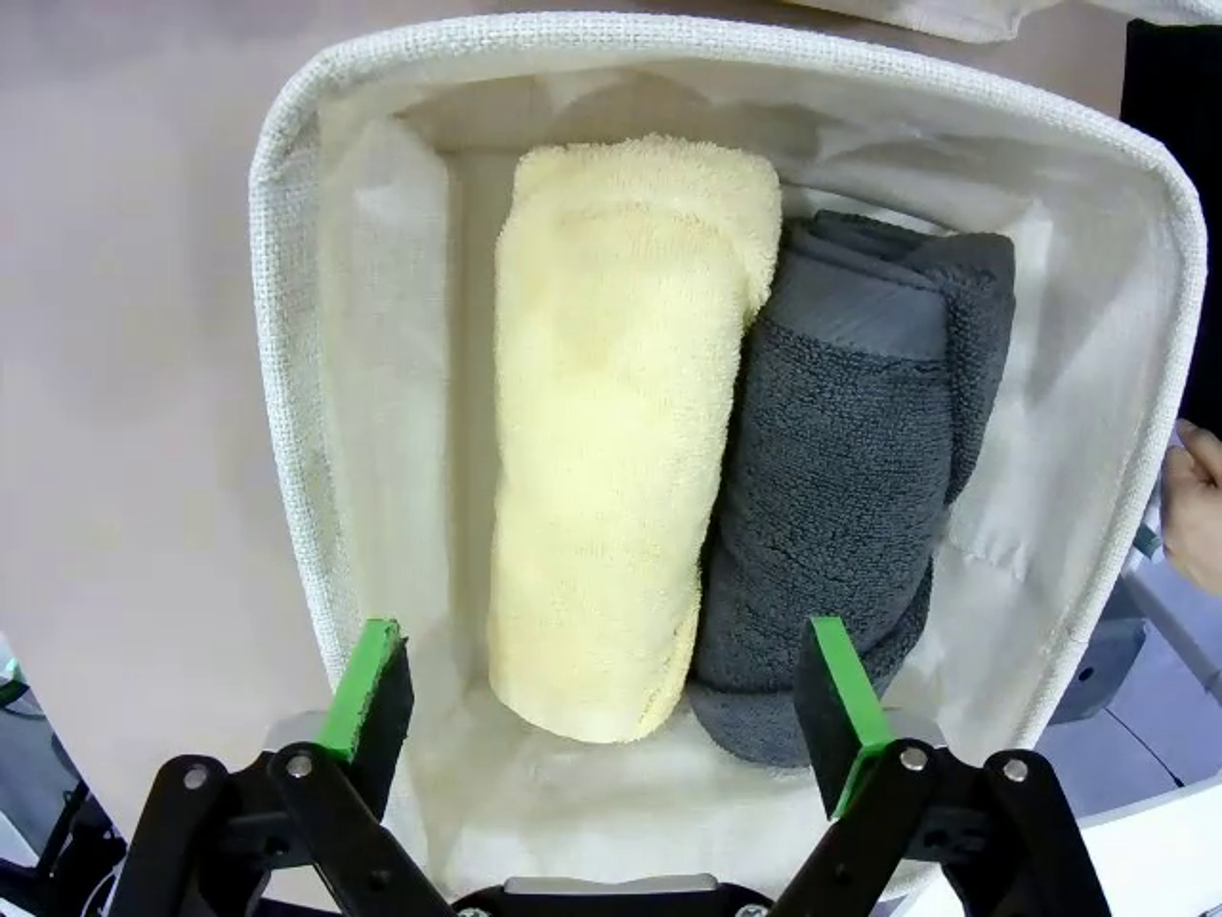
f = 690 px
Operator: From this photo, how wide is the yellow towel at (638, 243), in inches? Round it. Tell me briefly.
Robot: Measured across, the yellow towel at (638, 243) comes to 3 inches.
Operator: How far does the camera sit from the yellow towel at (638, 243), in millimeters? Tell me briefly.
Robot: The camera is separated from the yellow towel at (638, 243) by 176 millimeters.
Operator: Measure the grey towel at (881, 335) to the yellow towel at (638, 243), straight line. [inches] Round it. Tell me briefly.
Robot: The grey towel at (881, 335) and the yellow towel at (638, 243) are 3 inches apart.
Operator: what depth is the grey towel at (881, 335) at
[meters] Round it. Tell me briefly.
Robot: The distance between the lens and the grey towel at (881, 335) is 0.17 meters.
